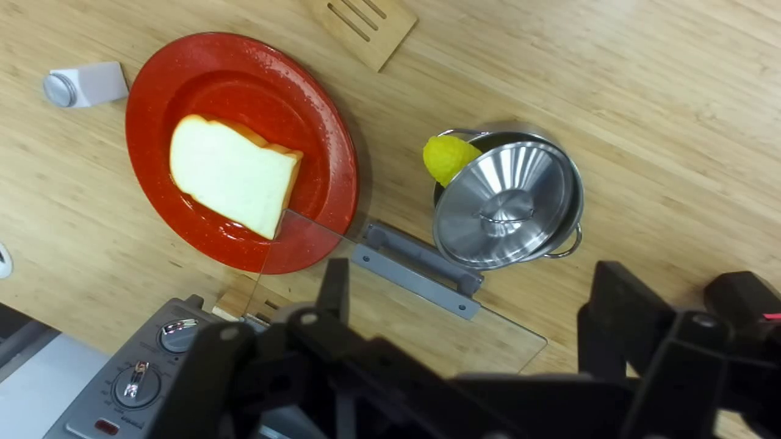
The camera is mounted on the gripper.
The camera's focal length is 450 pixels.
Prompt: Should a centred tool travel towards or away from the right side of the frame to grab the red plate at x=215, y=75?
Response: away from

Prompt: Which way does the red plate at x=215, y=75 travel if it's shoved outward, away from the photo's middle, left or right?
Response: left

